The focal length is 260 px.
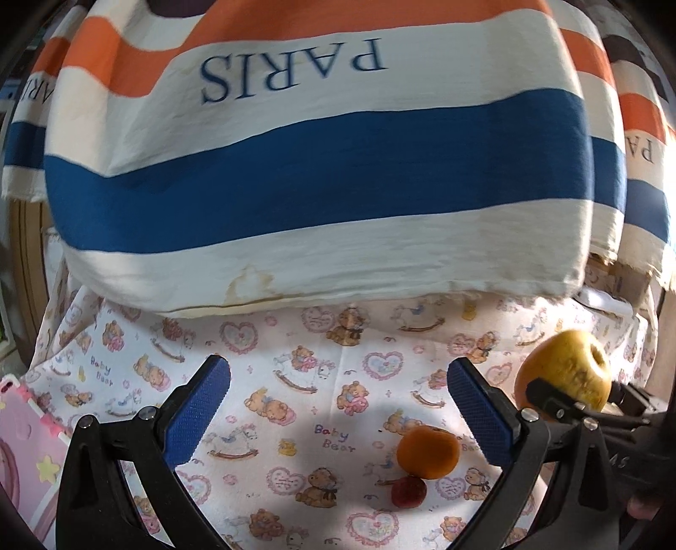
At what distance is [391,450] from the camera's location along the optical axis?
0.616ft

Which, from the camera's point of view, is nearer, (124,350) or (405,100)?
(405,100)

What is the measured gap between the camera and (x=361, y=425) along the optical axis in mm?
212

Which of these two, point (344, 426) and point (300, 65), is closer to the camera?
point (300, 65)

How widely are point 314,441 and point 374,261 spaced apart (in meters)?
0.160

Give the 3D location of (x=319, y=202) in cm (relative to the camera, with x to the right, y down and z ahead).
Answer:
(-0.9, -4.3, 13.5)

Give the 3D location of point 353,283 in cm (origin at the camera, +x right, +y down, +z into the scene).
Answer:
(0.9, 0.1, 13.9)

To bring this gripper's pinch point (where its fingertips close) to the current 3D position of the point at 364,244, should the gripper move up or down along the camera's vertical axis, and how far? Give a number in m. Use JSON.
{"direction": "up", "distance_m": 0.055}

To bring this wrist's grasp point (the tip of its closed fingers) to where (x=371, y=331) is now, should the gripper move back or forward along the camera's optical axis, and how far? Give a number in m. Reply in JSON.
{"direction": "forward", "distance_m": 0.083}

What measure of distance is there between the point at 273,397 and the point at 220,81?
0.845 ft

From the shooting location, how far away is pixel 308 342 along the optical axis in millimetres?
219

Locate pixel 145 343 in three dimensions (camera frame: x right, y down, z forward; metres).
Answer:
(-0.197, 0.063, 0.208)

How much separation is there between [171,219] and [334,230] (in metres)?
0.104

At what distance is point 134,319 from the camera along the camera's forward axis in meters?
0.208

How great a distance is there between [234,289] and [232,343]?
0.101 meters

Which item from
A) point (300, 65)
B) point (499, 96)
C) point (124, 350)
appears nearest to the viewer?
point (499, 96)

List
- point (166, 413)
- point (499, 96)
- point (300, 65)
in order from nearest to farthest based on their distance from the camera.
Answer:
point (166, 413), point (499, 96), point (300, 65)

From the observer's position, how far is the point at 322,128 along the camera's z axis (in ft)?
0.425

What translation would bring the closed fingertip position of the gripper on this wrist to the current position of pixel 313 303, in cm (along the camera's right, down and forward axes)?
(-1.2, -2.3, 1.1)

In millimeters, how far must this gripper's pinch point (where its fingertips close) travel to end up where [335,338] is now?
88

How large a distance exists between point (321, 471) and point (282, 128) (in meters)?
0.239

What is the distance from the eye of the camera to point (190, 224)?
5.42 inches

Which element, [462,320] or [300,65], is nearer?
[300,65]

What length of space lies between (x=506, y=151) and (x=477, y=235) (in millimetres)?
50

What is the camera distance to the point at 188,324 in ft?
0.696

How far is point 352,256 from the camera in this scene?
13.7 cm

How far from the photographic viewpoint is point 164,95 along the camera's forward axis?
4.32 inches
